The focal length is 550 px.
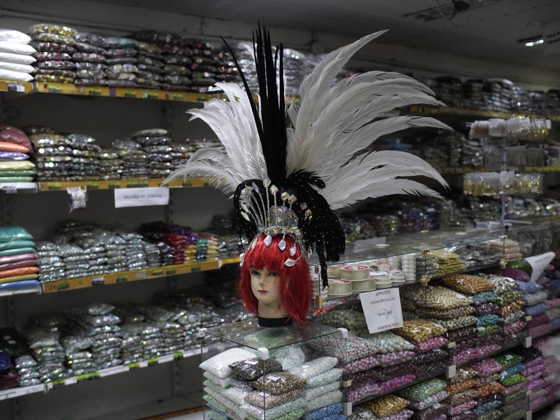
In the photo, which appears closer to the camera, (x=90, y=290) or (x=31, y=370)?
(x=31, y=370)

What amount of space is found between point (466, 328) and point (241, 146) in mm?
1708

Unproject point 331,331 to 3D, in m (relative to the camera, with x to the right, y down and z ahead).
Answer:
(0.23, 0.53, 2.40)

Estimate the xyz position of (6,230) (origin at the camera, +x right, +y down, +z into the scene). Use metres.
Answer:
(-1.72, 0.13, 3.49)

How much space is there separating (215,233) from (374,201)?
2.09 m

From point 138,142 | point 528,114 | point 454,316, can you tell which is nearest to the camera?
point 454,316

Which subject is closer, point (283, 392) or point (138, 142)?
point (283, 392)

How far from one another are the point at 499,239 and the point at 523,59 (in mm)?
4611

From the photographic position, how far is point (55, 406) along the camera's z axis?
162 inches

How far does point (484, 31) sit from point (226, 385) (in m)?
4.72

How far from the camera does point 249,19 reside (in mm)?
4830

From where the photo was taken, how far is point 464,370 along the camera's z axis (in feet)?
10.5

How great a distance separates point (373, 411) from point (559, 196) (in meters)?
6.27

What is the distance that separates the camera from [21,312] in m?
3.99

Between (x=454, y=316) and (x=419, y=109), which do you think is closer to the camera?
(x=454, y=316)

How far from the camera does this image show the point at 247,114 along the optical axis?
97.8 inches

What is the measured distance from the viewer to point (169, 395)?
4681mm

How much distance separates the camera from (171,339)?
4.00m

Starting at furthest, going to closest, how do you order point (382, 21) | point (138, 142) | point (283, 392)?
point (382, 21) > point (138, 142) > point (283, 392)

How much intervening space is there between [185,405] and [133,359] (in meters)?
0.88

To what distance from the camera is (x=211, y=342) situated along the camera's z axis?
235cm

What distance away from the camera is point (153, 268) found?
3.97 m

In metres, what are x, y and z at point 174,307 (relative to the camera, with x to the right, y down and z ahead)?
(-0.82, 0.76, 4.32)
